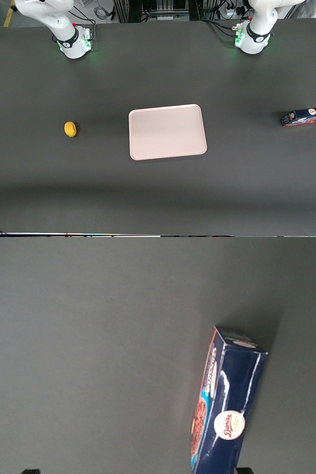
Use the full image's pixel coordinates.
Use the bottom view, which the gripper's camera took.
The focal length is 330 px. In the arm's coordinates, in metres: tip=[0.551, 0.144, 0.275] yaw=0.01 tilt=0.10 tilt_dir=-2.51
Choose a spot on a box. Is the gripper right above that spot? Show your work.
Box: pixel (228, 414)
Spot straight below the gripper: (166, 356)
Offset right in the picture ~ 0.064 m
Offset up in the picture ~ -0.025 m
Picture right, in the arm's axes = (cos(yaw), sin(yaw)) = (cos(0.01), sin(0.01)) = (1.000, 0.010)
Picture up, in the arm's axes = (-sin(yaw), cos(yaw)) = (-0.010, 1.000)
Move = offset right * picture right + offset up * picture up = 0.064 * (1.000, 0.010) + (-0.025) * (-0.010, 1.000) = (0.064, -0.024) m
New position = tip + move = (0.551, 0.144) + (0.064, -0.024) = (0.615, 0.120) m
Distance to move = sqrt(0.064**2 + (-0.024)**2) = 0.068 m
Lined up (within 0.02 m)? 0.068 >= 0.02, so no
